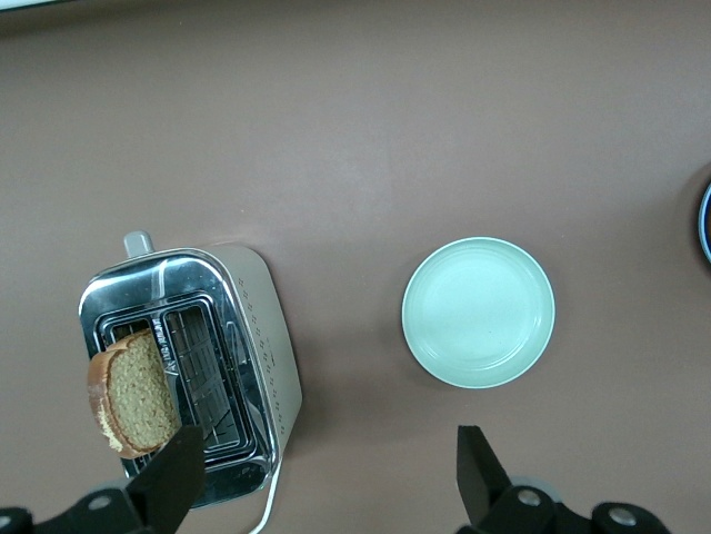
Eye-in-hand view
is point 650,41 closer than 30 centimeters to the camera no
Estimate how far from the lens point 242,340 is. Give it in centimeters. 40.2
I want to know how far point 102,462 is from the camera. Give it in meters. 0.600
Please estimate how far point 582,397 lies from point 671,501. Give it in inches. 7.7
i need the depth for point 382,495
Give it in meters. 0.601
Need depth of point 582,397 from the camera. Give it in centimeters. 58.7
